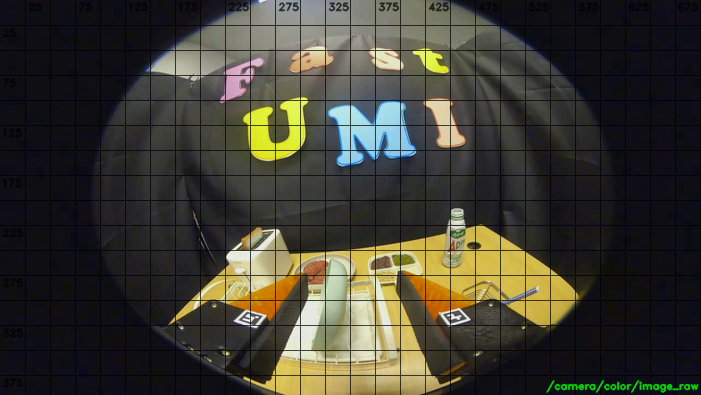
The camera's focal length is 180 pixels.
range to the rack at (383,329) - 17.9 centimeters
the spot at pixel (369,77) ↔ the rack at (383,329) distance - 100.1 centimeters
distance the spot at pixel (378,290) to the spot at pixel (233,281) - 53.6 centimeters
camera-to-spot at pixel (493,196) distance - 76.4 centimeters
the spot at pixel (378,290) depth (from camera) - 26.9 centimeters
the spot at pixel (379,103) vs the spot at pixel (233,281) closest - The spot at pixel (233,281)
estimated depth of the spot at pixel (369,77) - 64.5 centimeters
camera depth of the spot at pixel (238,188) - 69.6 centimeters
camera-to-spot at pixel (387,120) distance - 69.4 centimeters
